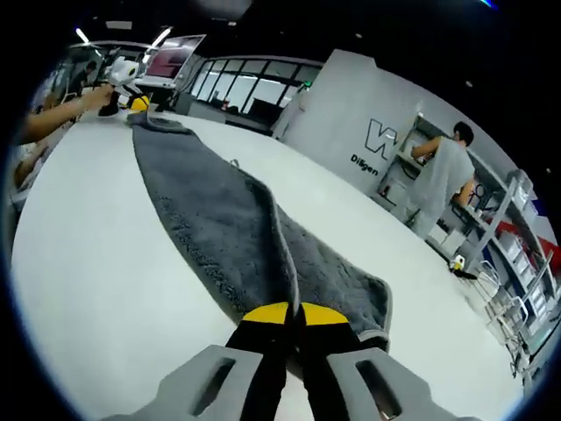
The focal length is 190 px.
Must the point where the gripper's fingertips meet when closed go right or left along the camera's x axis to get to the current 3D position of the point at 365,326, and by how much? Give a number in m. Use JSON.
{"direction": "right", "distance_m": 0.051}

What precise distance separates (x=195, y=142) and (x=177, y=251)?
322mm

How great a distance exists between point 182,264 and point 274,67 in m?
4.955

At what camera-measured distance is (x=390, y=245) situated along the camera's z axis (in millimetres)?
432

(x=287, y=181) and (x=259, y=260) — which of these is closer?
(x=259, y=260)

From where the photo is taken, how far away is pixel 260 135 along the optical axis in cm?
110.3

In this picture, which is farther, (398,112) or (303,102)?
(303,102)

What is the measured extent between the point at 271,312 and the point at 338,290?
0.100 metres

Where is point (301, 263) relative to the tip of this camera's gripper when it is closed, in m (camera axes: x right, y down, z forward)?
(0.001, -0.009, 0.061)

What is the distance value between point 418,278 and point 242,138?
0.784m

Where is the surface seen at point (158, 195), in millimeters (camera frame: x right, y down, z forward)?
(-154, -27, 175)

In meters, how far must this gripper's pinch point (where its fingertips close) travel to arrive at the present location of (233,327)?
0.058

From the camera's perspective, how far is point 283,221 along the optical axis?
0.248m

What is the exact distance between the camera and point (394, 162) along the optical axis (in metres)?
2.219

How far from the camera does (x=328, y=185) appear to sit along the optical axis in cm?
64.2

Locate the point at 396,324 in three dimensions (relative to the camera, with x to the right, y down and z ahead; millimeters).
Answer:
(134, 133, 179)

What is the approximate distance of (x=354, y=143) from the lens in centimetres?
246.7

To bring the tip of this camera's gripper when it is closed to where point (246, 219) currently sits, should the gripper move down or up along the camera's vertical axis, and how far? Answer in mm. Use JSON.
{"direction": "up", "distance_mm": 54}

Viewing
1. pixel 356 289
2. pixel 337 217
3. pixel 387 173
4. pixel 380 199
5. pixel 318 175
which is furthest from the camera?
pixel 387 173

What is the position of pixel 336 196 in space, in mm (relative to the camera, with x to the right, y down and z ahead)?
(142, -68, 565)

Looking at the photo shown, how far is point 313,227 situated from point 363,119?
2.705 m

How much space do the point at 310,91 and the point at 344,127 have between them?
83.2cm

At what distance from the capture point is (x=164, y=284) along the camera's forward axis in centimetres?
10.6

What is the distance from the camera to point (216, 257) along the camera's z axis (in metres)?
0.144

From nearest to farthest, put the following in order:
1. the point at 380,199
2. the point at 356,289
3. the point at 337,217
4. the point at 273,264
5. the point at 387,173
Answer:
the point at 273,264 → the point at 356,289 → the point at 337,217 → the point at 380,199 → the point at 387,173

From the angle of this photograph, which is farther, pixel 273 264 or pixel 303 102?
pixel 303 102

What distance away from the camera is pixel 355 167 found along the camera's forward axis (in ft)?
8.330
